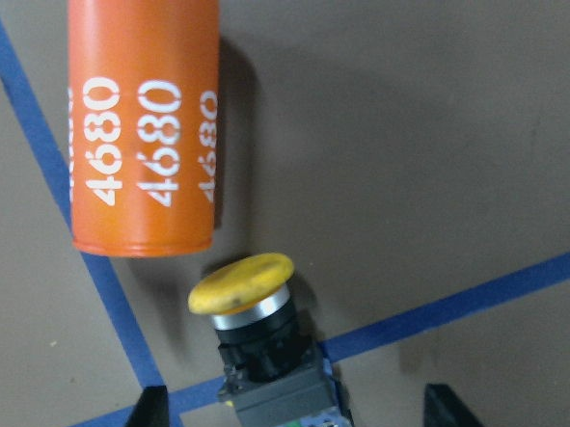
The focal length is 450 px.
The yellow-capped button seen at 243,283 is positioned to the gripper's left.
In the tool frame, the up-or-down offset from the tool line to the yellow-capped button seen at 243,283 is 4.3 centimeters up.
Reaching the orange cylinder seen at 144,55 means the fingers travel 4.5 centimeters to the left, 11.0 centimeters up and 2.7 centimeters back.
